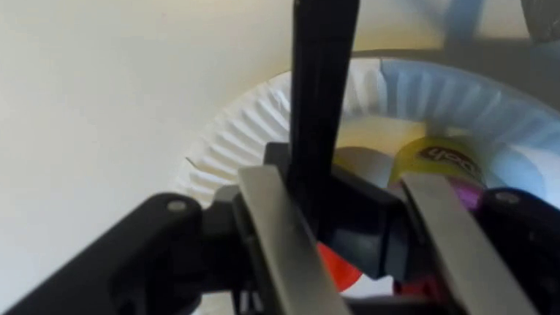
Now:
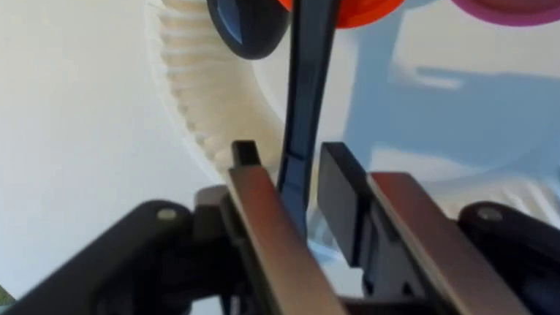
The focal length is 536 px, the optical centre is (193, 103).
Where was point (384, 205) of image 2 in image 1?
on the gripper
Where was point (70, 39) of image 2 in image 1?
hidden
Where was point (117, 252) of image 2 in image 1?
on the gripper
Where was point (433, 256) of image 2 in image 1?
on the gripper
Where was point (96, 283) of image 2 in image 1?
on the gripper
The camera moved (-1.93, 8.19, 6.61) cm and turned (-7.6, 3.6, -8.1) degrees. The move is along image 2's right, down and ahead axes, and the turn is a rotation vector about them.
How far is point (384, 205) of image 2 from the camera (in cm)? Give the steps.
Match in image 1: it moves with the camera, so can't triangulate
Depth ≈ 11.5 cm
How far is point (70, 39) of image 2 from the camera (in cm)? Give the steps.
Match in image 1: hidden, so can't triangulate
Depth ≈ 28.5 cm
